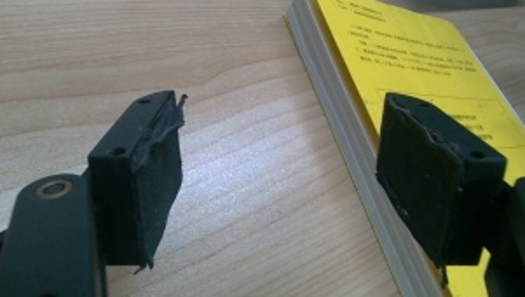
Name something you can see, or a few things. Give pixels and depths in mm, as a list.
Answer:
- yellow book (426, 65): 220 mm

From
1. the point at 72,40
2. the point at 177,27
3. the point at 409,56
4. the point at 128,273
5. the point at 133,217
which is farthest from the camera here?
the point at 409,56

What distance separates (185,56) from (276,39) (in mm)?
57

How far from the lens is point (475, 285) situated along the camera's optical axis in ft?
0.465

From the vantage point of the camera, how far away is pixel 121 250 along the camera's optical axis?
0.078 m

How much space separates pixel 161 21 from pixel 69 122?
2.70 inches

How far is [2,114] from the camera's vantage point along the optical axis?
12.3 cm

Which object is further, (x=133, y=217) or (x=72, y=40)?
(x=72, y=40)

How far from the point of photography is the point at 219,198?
0.142 metres

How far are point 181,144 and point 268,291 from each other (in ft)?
0.203

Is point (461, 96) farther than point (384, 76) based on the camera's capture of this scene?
Yes

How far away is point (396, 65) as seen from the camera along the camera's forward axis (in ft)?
0.660

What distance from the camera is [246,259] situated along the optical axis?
0.135 metres

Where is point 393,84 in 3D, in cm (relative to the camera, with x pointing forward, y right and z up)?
(19.0, 6.6, 3.2)

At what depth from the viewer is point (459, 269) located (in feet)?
0.469

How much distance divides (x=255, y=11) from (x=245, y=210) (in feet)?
0.386

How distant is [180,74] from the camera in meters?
0.162

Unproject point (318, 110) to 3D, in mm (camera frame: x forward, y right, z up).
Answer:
(188, 28, 19)
